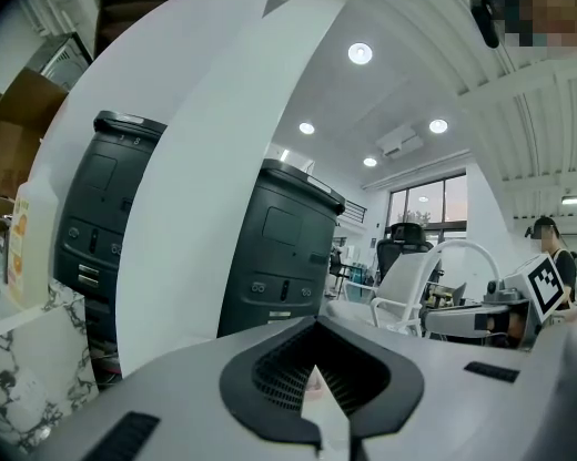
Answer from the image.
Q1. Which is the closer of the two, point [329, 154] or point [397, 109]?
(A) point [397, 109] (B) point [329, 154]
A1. A

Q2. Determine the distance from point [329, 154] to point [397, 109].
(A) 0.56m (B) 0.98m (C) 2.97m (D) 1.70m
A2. C

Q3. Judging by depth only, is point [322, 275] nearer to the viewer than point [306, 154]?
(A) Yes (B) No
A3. A

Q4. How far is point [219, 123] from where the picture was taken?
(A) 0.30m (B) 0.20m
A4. A

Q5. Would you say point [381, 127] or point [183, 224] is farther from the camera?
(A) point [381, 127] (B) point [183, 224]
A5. A

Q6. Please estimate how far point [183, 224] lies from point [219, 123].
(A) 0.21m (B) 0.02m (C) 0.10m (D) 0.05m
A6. A

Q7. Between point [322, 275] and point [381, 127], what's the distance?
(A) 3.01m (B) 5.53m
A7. B

